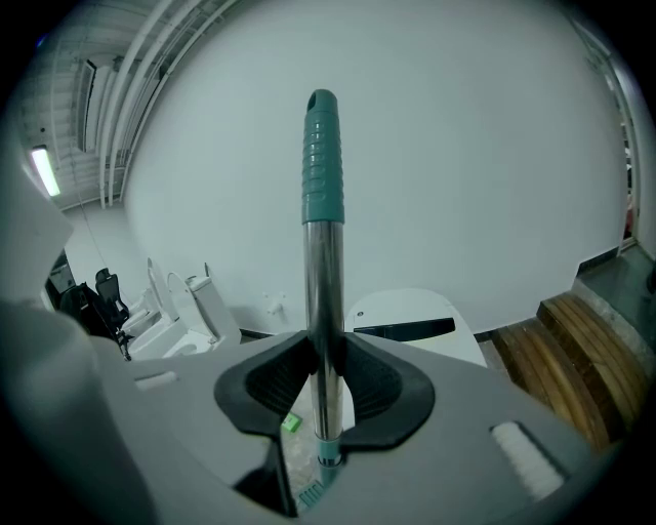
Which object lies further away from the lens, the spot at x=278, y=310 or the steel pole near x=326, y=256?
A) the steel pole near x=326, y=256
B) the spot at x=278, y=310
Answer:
B)
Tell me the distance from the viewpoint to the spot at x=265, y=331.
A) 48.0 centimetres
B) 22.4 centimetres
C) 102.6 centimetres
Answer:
C)
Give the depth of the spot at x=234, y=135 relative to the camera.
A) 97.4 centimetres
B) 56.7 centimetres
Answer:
B)
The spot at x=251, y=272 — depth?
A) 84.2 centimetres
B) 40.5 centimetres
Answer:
A)
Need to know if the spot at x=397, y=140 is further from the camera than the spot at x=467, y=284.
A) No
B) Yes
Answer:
A)
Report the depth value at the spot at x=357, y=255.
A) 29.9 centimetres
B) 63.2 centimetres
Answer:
B)
